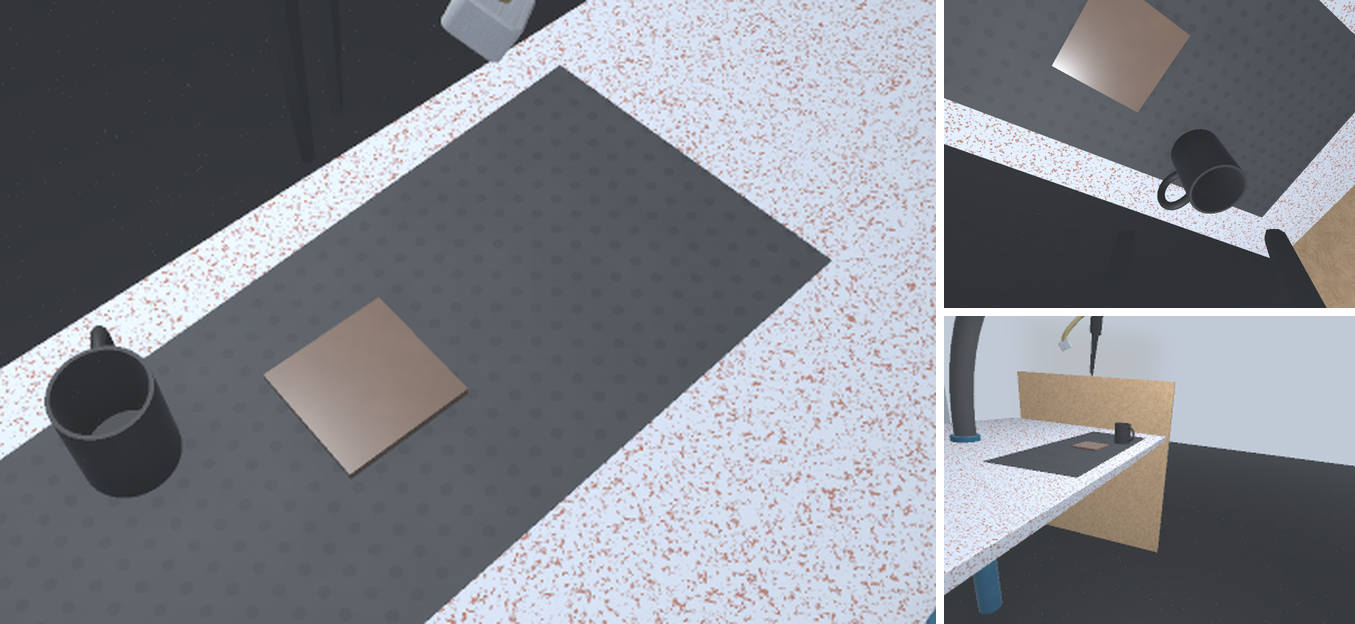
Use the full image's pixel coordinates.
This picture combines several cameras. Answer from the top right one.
Which way should I jog the tool to line it up with the tile, left or right? Tell me briefly.
Answer: The lateral correction needed for the tile is to the left.
depth from camera for the mug
Tell me briefly.
Answer: The estimated depth of the mug from the camera is 33.9 cm.
